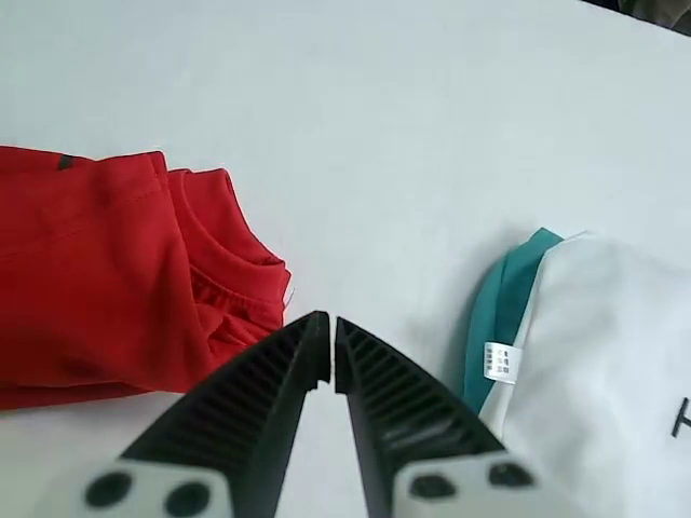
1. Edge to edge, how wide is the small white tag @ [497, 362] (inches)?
0.6in
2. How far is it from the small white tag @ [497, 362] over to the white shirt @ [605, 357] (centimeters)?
4.4cm
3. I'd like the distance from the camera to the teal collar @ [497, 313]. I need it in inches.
9.1in
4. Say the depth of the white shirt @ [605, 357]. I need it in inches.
7.6in
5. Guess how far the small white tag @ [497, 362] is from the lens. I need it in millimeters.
191mm
